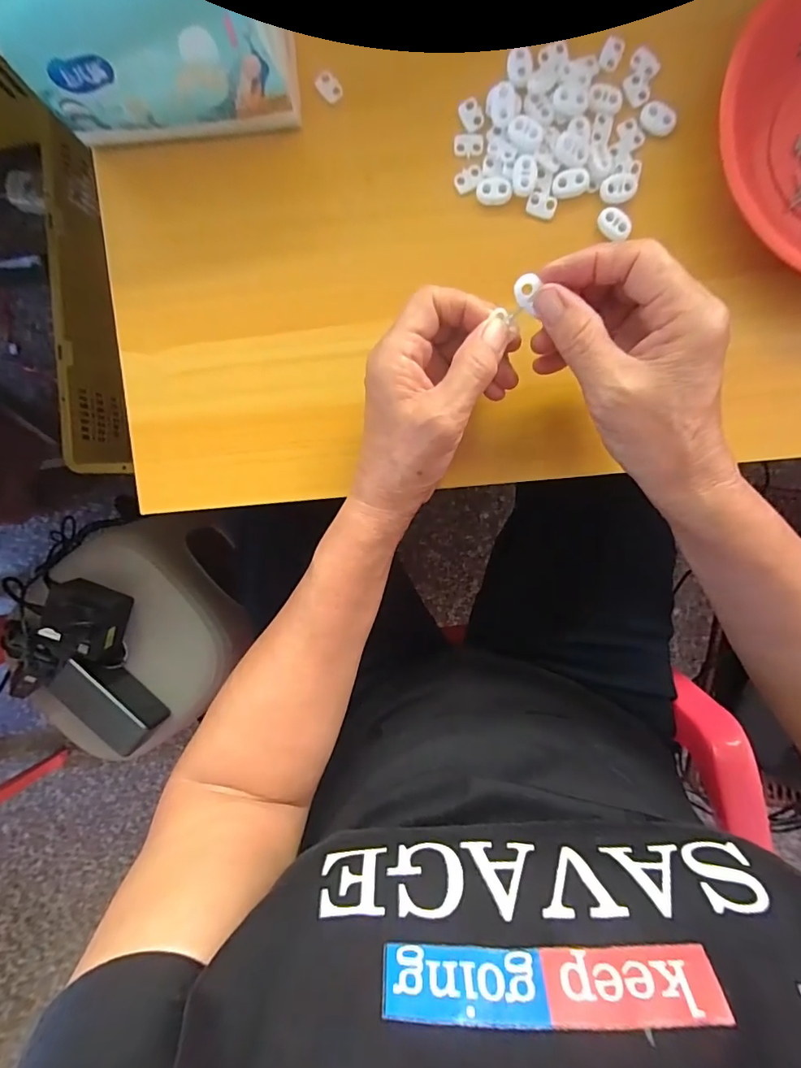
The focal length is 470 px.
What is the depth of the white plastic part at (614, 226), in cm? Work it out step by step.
Endpoints: (596, 223), (631, 223)
Physical size ~ 2.3 cm
Apparent size = 631 - 596 = 35 px
Distance from the camera = focal length * physical size / apparent size = 470 * 2.3 / 35 = 30.9 cm
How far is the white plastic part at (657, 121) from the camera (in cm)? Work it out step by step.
Endpoints: (638, 119), (677, 119)
Physical size ~ 2.4 cm
Apparent size = 677 - 638 = 39 px
Distance from the camera = focal length * physical size / apparent size = 470 * 2.4 / 39 = 28.9 cm
